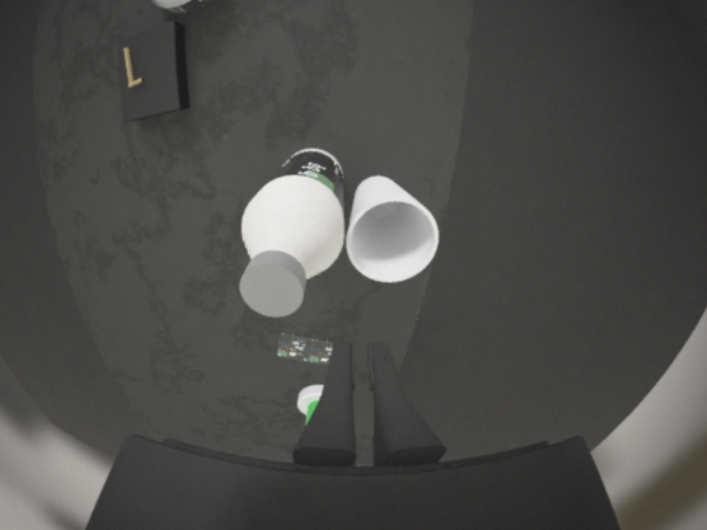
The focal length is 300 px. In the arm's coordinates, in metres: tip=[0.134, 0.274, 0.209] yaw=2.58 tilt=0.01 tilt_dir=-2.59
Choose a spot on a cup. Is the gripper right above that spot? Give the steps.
Cup: pixel (389, 231)
Where the gripper would land: (348, 175)
Error right in the picture ≈ 0.045 m
Error up in the picture ≈ -0.049 m
Picture right, in the arm's axes = (cos(yaw), sin(yaw)) = (cos(2.58), sin(2.58)) = (-0.846, 0.533)
Picture up, in the arm's axes = (-sin(yaw), cos(yaw)) = (-0.533, -0.846)
Move = error right * picture right + error up * picture up = 0.045 * (-0.846, 0.533) + (-0.049) * (-0.533, -0.846) = (-0.012, 0.065) m
Target = tip + move = (0.134, 0.274) + (-0.012, 0.065) = (0.122, 0.339) m
Distance to move = sqrt((-0.012)^2 + 0.065^2) = 0.066 m
Lined up (within 0.02 m)? 0.066 >= 0.02, so no
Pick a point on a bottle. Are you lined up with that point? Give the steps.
Bottle: pixel (293, 229)
Where the gripper would land: (348, 175)
Error right in the picture ≈ -0.034 m
Error up in the picture ≈ 0.012 m (measured in the arm's xy plane; from this camera angle, the point appears below the landing spot)
Picture right, in the arm's axes = (cos(yaw), sin(yaw)) = (cos(2.58), sin(2.58)) = (-0.846, 0.533)
Picture up, in the arm's axes = (-sin(yaw), cos(yaw)) = (-0.533, -0.846)
Move = error right * picture right + error up * picture up = -0.034 * (-0.846, 0.533) + 0.012 * (-0.533, -0.846) = (0.022, -0.028) m
Target = tip + move = (0.134, 0.274) + (0.022, -0.028) = (0.156, 0.246) m
Distance to move = sqrt(0.022^2 + (-0.028)^2) = 0.036 m
Lined up (within 0.02 m)? 0.036 >= 0.02, so no
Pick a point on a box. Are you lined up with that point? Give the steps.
Box: pixel (157, 70)
Where the gripper would land: (348, 175)
Error right in the picture ≈ -0.208 m
Error up in the picture ≈ 0.126 m
Picture right, in the arm's axes = (cos(yaw), sin(yaw)) = (cos(2.58), sin(2.58)) = (-0.846, 0.533)
Picture up, in the arm's axes = (-sin(yaw), cos(yaw)) = (-0.533, -0.846)
Move = error right * picture right + error up * picture up = -0.208 * (-0.846, 0.533) + 0.126 * (-0.533, -0.846) = (0.109, -0.217) m
Target = tip + move = (0.134, 0.274) + (0.109, -0.217) = (0.243, 0.057) m
Distance to move = sqrt(0.109^2 + (-0.217)^2) = 0.243 m
Lined up (within 0.02 m)? 0.243 >= 0.02, so no
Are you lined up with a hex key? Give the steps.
Hex key: pixel (130, 70)
Where the gripper would land: (348, 175)
Error right in the picture ≈ -0.243 m
Error up in the picture ≈ 0.132 m
Picture right, in the arm's axes = (cos(yaw), sin(yaw)) = (cos(2.58), sin(2.58)) = (-0.846, 0.533)
Picture up, in the arm's axes = (-sin(yaw), cos(yaw)) = (-0.533, -0.846)
Move = error right * picture right + error up * picture up = -0.243 * (-0.846, 0.533) + 0.132 * (-0.533, -0.846) = (0.135, -0.241) m
Target = tip + move = (0.134, 0.274) + (0.135, -0.241) = (0.269, 0.033) m
Distance to move = sqrt(0.135^2 + (-0.241)^2) = 0.276 m
Lined up (within 0.02 m)? 0.276 >= 0.02, so no
